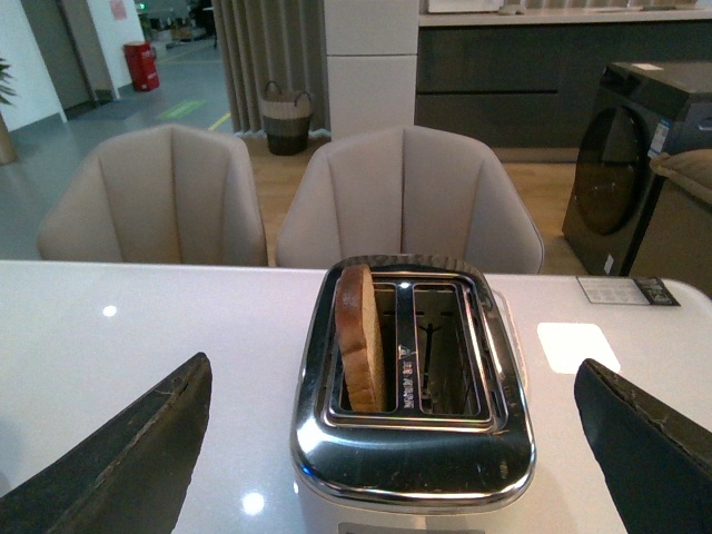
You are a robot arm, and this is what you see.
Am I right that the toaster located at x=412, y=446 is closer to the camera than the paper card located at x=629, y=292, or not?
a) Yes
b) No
a
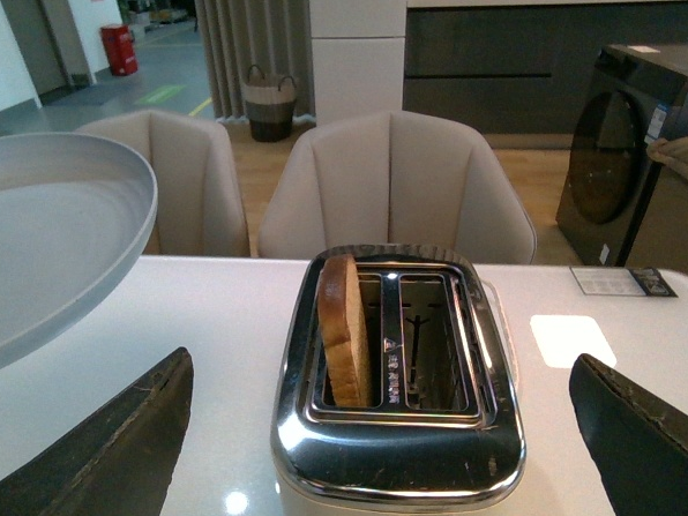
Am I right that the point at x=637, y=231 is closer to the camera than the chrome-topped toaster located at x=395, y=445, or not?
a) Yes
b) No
b
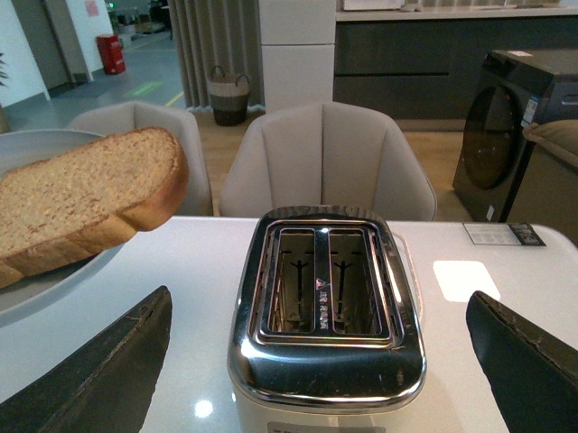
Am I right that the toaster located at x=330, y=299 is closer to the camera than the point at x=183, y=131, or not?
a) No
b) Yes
b
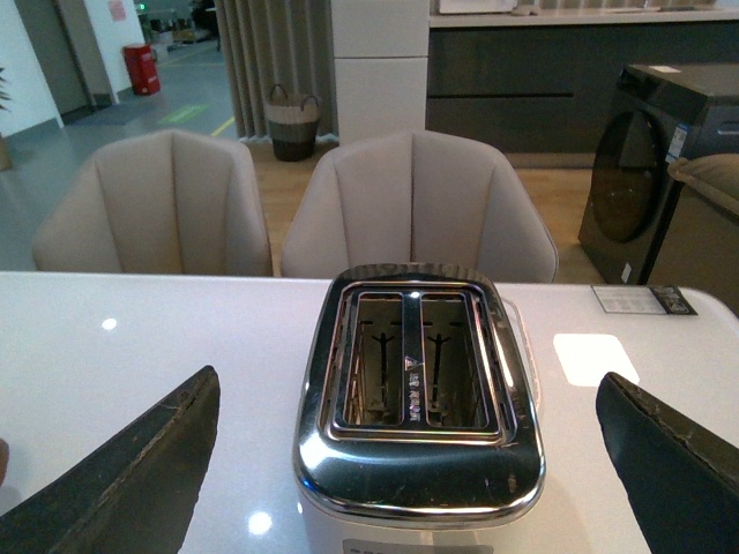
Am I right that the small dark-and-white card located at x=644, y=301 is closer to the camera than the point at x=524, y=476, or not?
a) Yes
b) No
b
